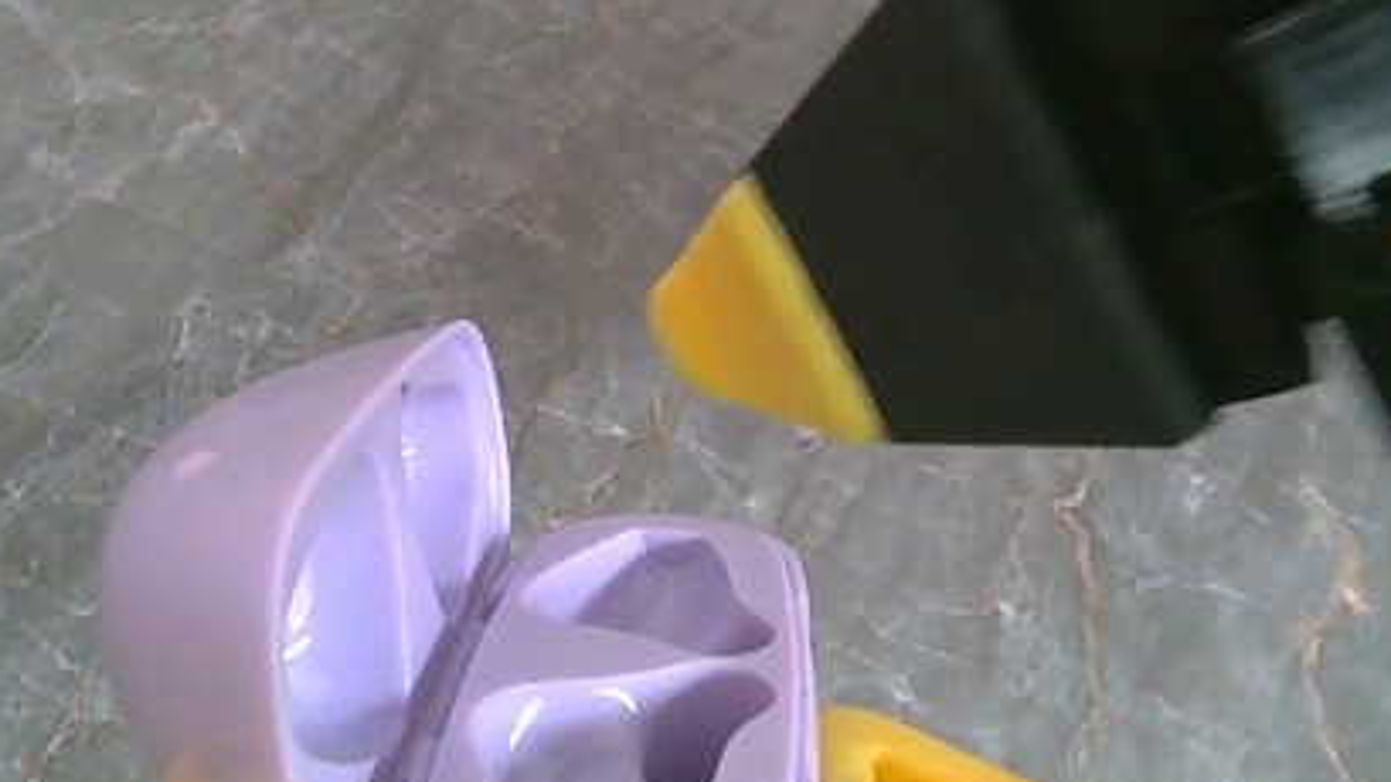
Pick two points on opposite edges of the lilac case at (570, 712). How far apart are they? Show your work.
Real size ≈ 3.6 cm
Edges: (127, 712), (814, 712)
Size in pixels = 814 - 127 = 687 px
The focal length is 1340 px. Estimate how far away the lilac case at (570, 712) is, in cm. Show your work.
Distance = focal length × real size / size in pixels = 1340 × 3.6 / 687 = 7.0 cm
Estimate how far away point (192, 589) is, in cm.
6.1
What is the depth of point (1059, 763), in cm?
26.2
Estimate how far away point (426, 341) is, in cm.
8.4
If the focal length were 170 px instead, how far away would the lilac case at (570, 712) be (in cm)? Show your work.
Distance = focal length × real size / size in pixels = 170 × 3.6 / 687 = 0.9 cm
